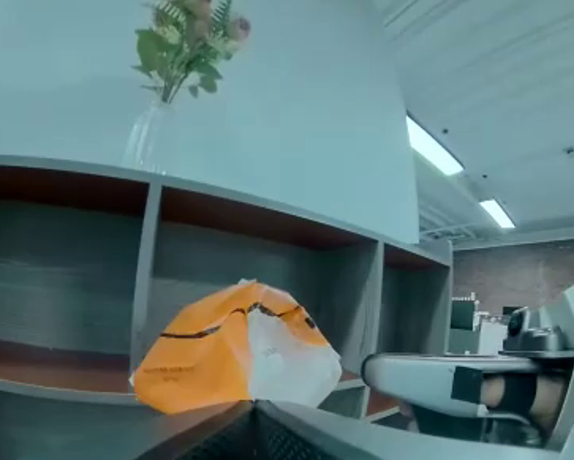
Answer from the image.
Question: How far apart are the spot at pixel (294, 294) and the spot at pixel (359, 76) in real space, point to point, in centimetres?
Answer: 66.7 centimetres

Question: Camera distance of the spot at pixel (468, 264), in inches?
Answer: 159.6 inches

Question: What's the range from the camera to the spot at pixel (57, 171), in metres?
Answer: 0.171 metres

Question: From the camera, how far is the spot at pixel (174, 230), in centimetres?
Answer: 32.5 centimetres

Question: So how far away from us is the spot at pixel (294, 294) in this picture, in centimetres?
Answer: 41.0 centimetres

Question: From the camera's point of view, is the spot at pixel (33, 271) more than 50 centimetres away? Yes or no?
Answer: no

